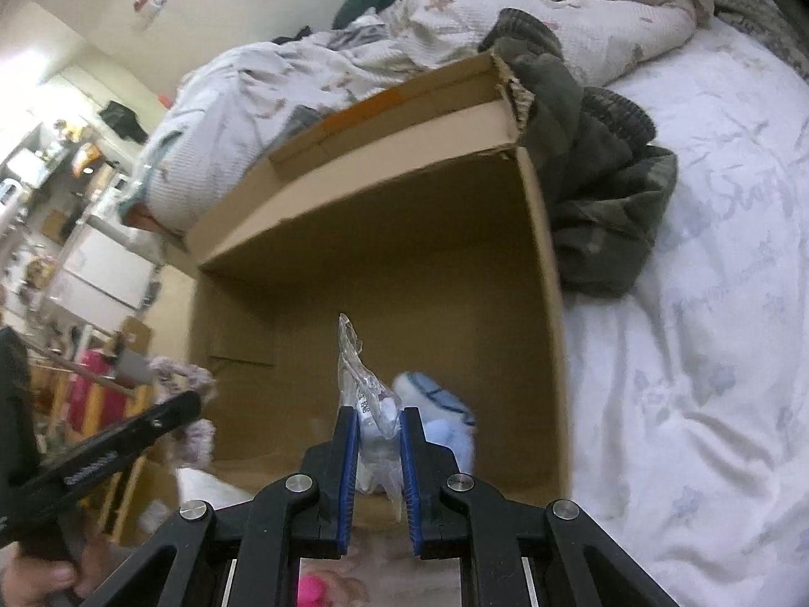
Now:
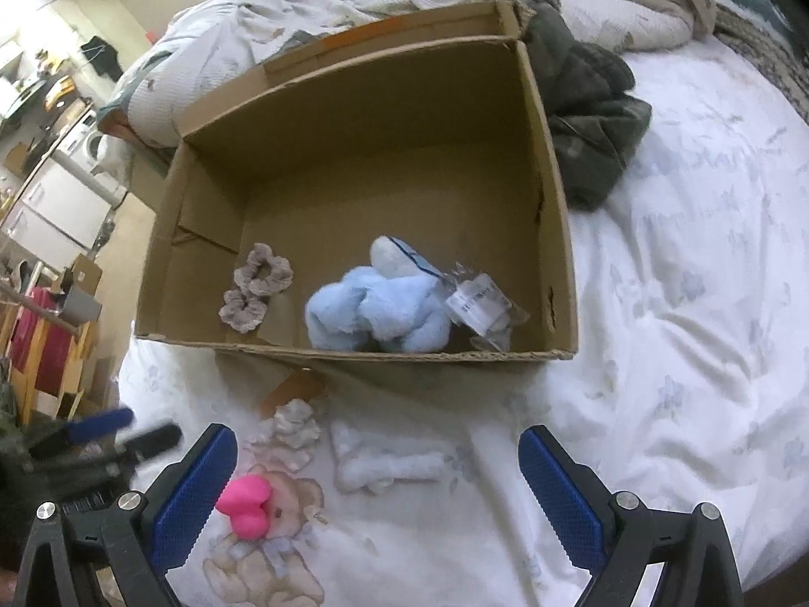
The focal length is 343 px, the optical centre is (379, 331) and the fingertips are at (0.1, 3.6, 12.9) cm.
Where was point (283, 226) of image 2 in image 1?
[313, 342]
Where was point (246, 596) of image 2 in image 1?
out of view
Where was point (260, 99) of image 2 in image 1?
[267, 229]
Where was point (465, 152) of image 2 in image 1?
[481, 254]
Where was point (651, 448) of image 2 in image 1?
[661, 555]
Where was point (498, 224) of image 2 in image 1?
[518, 341]
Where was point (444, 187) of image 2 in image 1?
[463, 300]
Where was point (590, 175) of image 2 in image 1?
[614, 265]
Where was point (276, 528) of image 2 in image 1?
out of view
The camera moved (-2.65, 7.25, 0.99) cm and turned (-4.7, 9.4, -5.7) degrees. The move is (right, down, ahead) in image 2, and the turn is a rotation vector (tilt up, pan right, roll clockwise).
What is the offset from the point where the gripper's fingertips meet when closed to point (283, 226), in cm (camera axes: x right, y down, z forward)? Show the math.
Same point in image 1: (313, 342)
Lens distortion: too large to triangulate
Depth ≈ 30.1 cm
Right of the camera ≈ -9.0 cm
Down from the camera ≈ -9.8 cm
From the fingertips = (right, down, depth) − fingertips = (-9.0, -9.8, 30.1) − (0.1, 3.6, 12.9) = (-9.1, -13.4, 17.2) cm
Between the fingers? no
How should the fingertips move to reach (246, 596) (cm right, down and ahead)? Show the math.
Same point in image 1: out of view, so can't triangulate
Depth ≈ 19.0 cm
Right of the camera ≈ -10.2 cm
Down from the camera ≈ 20.4 cm
From the fingertips = (right, down, depth) − fingertips = (-10.2, 20.4, 19.0) − (0.1, 3.6, 12.9) = (-10.3, 16.8, 6.1) cm
Between the fingers? no
